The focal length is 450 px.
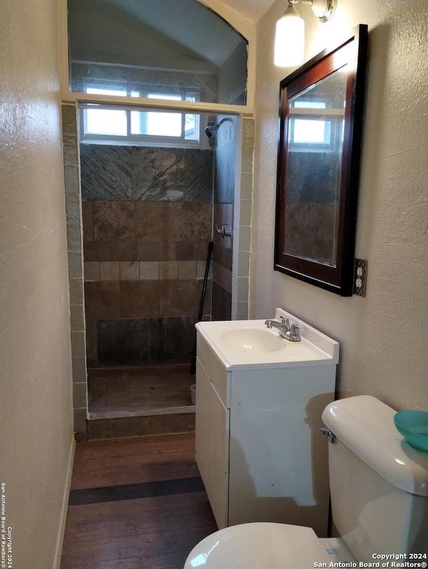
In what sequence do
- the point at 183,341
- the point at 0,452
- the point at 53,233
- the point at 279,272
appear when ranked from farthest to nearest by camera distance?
the point at 183,341 → the point at 279,272 → the point at 53,233 → the point at 0,452

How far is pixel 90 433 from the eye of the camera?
2.61 meters

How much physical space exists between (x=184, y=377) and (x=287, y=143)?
208cm

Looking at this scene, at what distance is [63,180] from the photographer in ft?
7.58

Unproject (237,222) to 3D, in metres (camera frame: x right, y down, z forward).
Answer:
(0.14, -0.36, 2.63)

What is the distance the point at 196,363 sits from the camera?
205 centimetres

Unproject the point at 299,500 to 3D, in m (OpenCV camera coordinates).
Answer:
(0.32, 0.81, 1.68)

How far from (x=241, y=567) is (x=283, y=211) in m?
1.46

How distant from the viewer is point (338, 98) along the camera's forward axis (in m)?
1.57

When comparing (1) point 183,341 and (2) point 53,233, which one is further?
(1) point 183,341

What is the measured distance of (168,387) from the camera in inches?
129

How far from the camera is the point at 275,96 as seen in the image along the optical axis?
2201 mm

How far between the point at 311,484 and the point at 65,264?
1.57 meters

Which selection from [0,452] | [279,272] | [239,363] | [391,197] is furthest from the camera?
[279,272]

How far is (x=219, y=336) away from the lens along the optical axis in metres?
1.88

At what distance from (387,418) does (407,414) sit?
5.1 inches

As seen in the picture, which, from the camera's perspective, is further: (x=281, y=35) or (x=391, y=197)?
(x=281, y=35)

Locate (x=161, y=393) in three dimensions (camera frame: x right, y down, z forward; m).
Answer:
(-0.37, 0.77, 3.17)

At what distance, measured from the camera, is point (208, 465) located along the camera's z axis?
1.88 meters

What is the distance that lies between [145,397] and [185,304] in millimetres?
978

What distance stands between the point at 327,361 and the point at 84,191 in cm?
251

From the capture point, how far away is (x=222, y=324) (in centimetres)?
204
